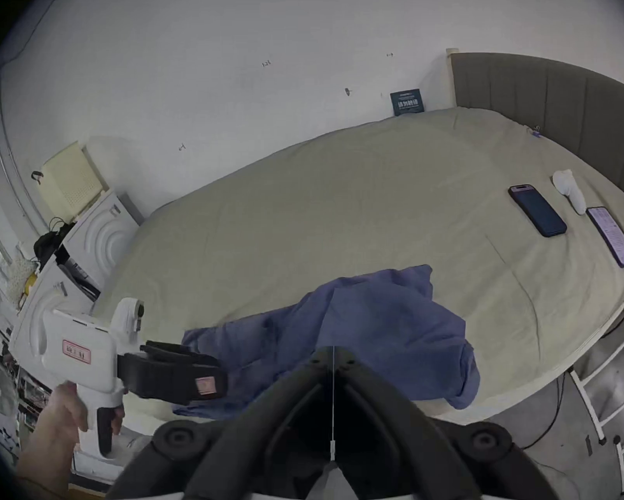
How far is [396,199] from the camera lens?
0.438 meters

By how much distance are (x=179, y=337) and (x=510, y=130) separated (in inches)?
42.44

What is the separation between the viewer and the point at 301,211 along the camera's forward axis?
528mm

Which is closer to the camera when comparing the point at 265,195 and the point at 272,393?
the point at 272,393

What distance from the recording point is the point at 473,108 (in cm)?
69.9

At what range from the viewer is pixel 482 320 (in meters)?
0.215

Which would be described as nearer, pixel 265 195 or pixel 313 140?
pixel 265 195

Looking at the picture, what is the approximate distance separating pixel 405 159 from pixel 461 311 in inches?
18.27

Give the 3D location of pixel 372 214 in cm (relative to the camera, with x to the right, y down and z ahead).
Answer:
(12.0, -7.1, 42.8)

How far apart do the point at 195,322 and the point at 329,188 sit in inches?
17.76

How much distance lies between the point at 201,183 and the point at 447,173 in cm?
130.5

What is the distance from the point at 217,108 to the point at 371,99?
0.816 metres

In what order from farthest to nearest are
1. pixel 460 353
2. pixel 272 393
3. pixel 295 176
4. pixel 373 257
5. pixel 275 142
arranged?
pixel 275 142
pixel 295 176
pixel 373 257
pixel 460 353
pixel 272 393

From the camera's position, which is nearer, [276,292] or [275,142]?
[276,292]

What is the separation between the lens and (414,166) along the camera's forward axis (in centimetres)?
50.7

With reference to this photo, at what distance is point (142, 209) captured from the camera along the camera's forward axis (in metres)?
1.318

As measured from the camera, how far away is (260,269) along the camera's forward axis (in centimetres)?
43.0

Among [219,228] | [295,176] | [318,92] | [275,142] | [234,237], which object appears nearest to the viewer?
[234,237]

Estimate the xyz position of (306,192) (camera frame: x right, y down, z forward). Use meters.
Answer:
(-0.017, -0.157, 0.592)

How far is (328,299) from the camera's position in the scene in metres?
0.270

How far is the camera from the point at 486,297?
0.231 meters

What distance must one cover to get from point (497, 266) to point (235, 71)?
1287 mm

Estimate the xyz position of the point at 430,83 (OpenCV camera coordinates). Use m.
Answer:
(0.615, -0.919, 0.864)
